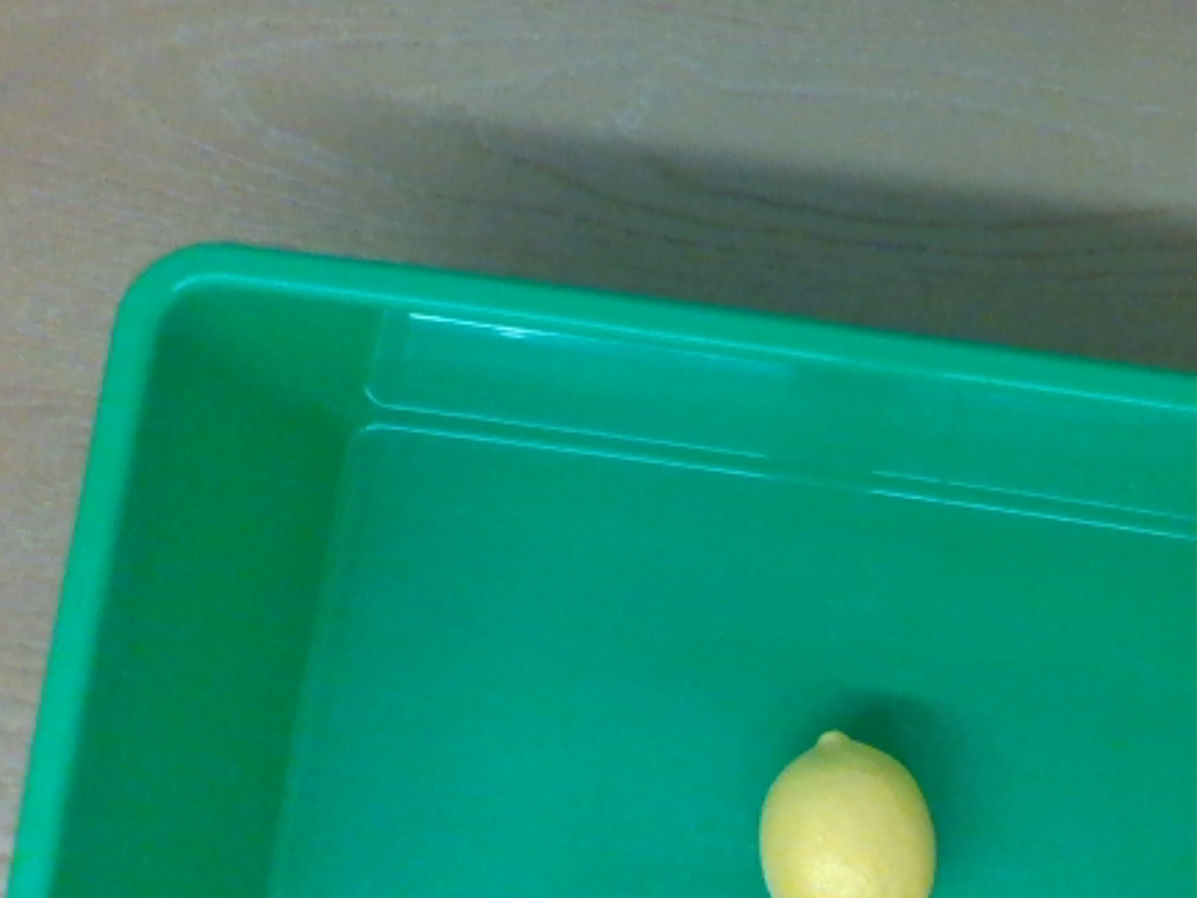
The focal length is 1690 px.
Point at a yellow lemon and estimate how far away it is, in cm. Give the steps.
Location: (846, 838)
Edges: (765, 806), (929, 888)
Size in the image = √((929 - 765)² + (888 - 806)²) = 183 px
Actual size ≈ 5.4 cm
Distance = focal length × actual size / size in the image = 1690 × 5.4 / 183 = 49.9 cm
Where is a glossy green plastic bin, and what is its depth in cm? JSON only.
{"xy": [477, 583], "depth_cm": 55.5}
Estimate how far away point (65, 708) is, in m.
0.429
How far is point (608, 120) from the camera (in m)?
0.574
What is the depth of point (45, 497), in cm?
56.1
